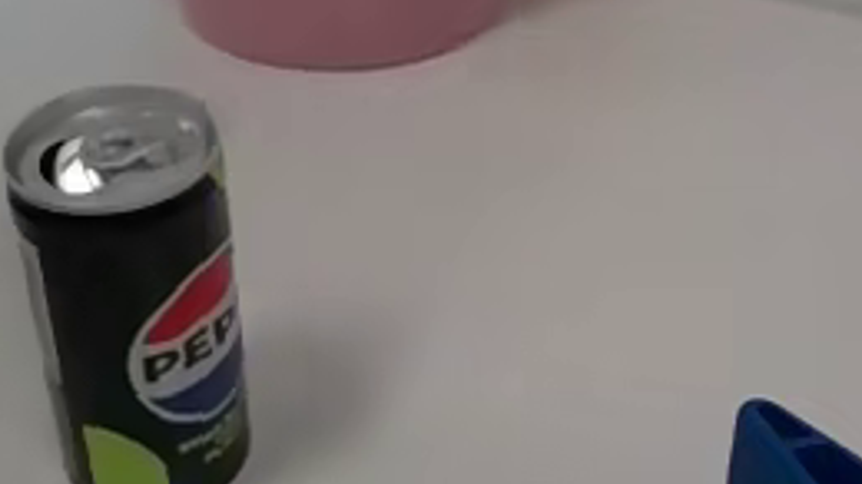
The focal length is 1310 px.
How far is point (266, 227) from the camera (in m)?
0.446
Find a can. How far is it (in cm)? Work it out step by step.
Position in the image: (137, 306)
Edge pixels: (35, 323), (237, 283)
Apparent size = √((237 - 35)² + (323 - 283)²) = 206 px
Real size ≈ 5.0 cm
Depth = focal length × real size / apparent size = 1310 × 5.0 / 206 = 31.8 cm
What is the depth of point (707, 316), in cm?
39.2
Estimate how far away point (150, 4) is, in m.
0.594
